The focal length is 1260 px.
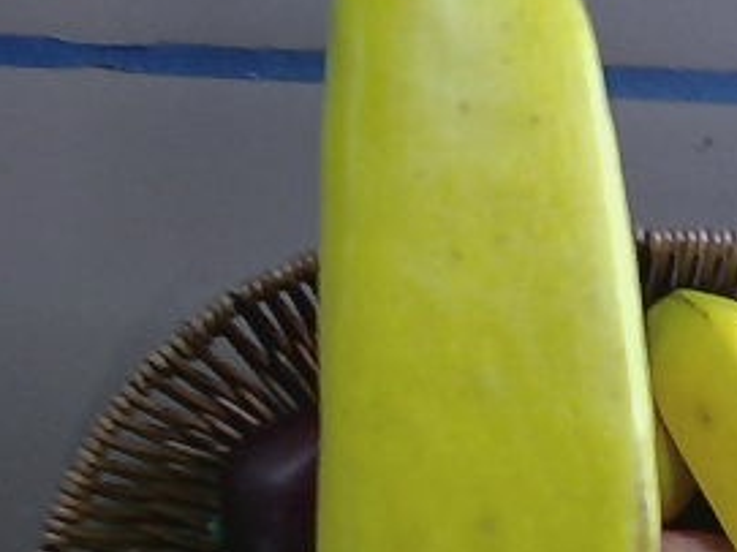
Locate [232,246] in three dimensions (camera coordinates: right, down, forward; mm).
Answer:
(-41, -9, 376)

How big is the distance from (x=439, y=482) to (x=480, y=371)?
1.2cm

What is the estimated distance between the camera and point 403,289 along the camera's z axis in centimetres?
13.5

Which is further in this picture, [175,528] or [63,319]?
[63,319]

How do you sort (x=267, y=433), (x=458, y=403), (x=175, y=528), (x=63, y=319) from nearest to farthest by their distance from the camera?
(x=458, y=403) → (x=267, y=433) → (x=175, y=528) → (x=63, y=319)

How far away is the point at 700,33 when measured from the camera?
37.7 centimetres

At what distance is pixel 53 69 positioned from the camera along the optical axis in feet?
1.261

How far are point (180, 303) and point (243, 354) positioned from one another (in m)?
0.043

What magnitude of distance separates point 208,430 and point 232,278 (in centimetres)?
5.1

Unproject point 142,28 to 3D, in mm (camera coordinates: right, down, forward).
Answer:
(-69, -75, 385)

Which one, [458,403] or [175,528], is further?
[175,528]

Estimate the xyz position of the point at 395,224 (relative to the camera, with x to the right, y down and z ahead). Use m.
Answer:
(0.003, -0.006, 0.137)

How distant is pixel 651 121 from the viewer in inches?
14.76

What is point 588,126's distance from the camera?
0.467ft

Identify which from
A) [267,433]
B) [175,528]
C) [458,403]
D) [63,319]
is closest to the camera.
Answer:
[458,403]

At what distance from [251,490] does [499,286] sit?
19.6 cm

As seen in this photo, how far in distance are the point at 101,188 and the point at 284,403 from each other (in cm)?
8.8

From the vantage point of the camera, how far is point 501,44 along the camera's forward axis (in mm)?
141

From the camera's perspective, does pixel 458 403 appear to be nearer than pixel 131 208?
Yes

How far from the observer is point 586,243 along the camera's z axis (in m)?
0.136

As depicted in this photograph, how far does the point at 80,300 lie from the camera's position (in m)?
0.376

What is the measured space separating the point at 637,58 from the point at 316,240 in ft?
0.362

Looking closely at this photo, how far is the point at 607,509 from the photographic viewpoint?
0.419 ft
